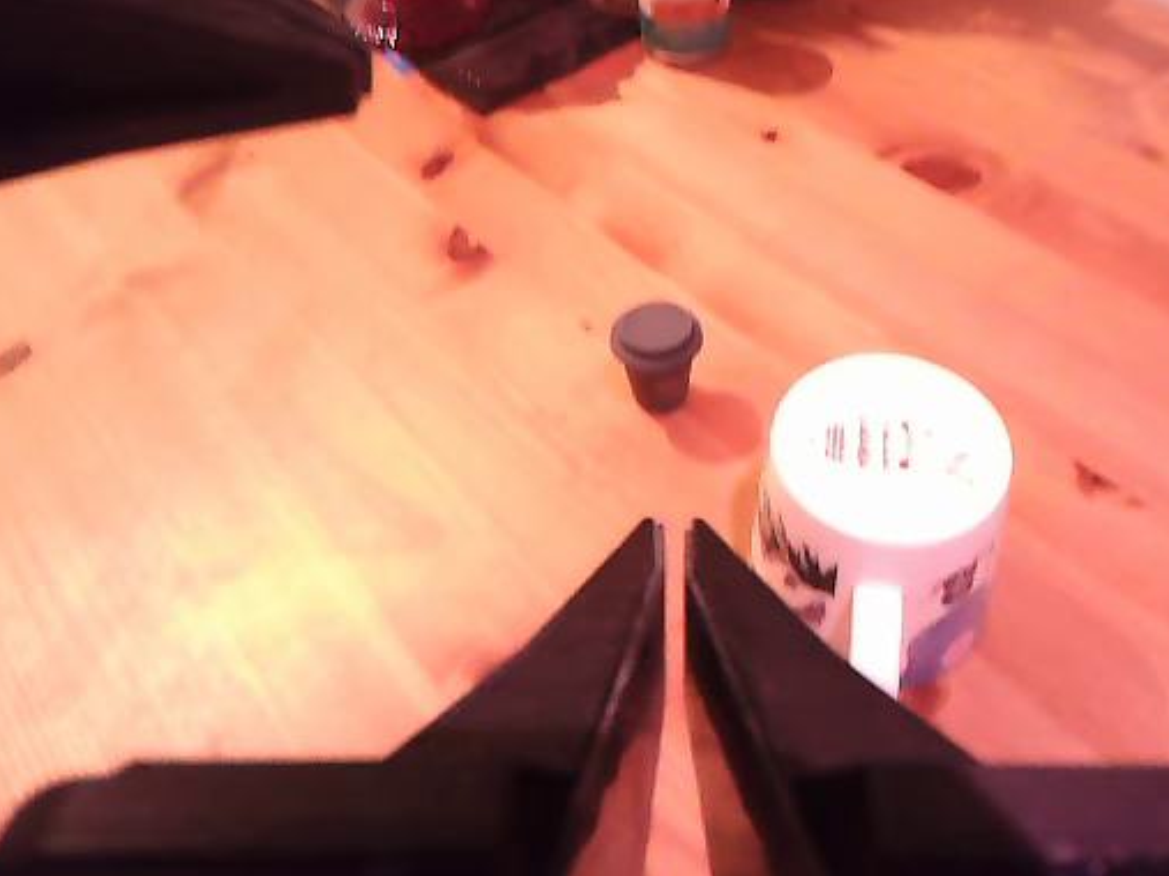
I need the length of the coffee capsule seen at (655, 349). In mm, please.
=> 47 millimetres end to end.
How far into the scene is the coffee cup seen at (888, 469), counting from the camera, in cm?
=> Estimated at 29.3 centimetres.
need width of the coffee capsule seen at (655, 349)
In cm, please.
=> Close to 3.1 centimetres.
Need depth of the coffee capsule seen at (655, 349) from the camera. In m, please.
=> The coffee capsule seen at (655, 349) sits about 0.397 metres away.
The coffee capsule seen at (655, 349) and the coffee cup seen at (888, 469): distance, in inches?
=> Somewhere around 5.0 inches.
